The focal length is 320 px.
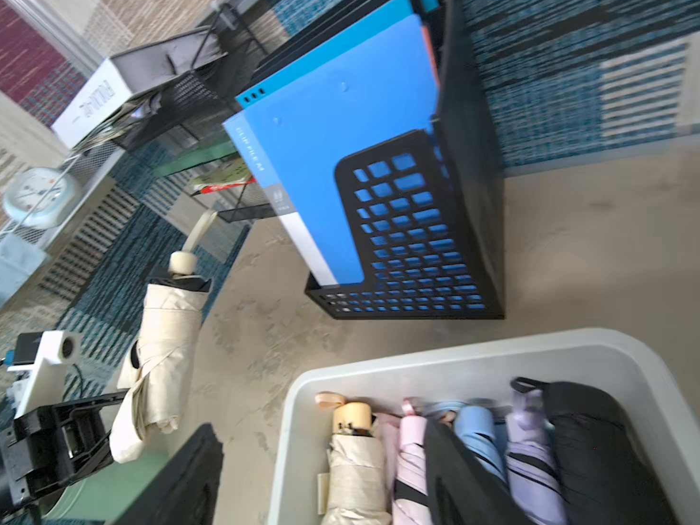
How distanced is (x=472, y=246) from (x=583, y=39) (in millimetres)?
279

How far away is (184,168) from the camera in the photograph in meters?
0.558

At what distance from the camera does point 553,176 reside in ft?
1.581

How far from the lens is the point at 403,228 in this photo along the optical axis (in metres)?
0.318

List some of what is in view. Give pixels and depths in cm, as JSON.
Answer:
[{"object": "folded cream umbrella", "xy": [166, 335], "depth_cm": 31.0}, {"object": "grey-white storage box", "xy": [464, 352], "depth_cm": 26.8}]

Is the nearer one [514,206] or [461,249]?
[461,249]

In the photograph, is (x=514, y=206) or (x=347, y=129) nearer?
(x=347, y=129)

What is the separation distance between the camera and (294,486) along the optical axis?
0.972 feet

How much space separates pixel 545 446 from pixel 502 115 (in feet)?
1.337

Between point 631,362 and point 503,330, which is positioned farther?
point 503,330

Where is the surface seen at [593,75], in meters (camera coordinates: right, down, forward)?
(0.294, -0.213, 0.419)

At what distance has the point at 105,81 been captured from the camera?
14.33 inches

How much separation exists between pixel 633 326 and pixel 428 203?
0.250 meters

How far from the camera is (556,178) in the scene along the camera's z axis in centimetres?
47.9

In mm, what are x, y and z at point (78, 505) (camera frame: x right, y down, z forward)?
(-412, 343, 451)

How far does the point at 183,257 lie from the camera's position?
1.122 ft

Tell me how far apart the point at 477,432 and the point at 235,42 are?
0.552m

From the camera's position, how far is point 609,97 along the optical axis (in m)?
0.433
